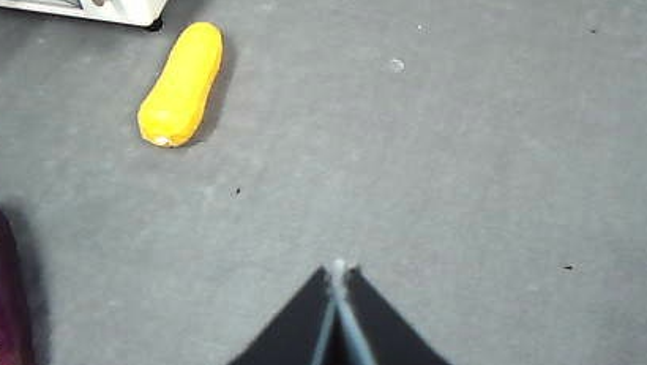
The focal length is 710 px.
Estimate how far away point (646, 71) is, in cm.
60.2
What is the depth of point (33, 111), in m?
0.596
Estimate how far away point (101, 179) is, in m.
0.553
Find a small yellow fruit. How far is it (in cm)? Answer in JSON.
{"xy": [169, 116], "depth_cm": 54.5}
